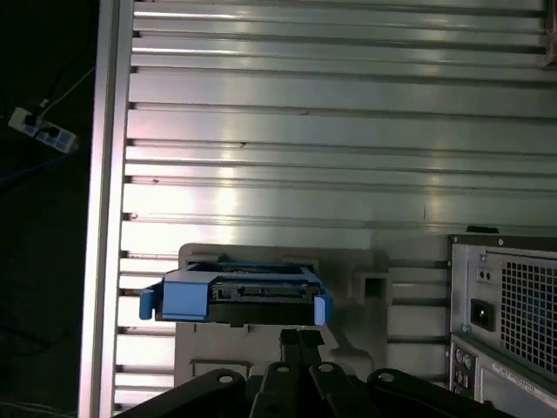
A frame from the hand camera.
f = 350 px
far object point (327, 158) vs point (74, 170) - point (74, 170)
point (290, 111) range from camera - 38.0 centimetres
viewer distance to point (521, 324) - 27.1 centimetres
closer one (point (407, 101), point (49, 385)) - point (407, 101)
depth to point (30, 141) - 119.5 centimetres
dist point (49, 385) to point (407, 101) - 142.0 centimetres
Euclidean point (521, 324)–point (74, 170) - 131.4 centimetres
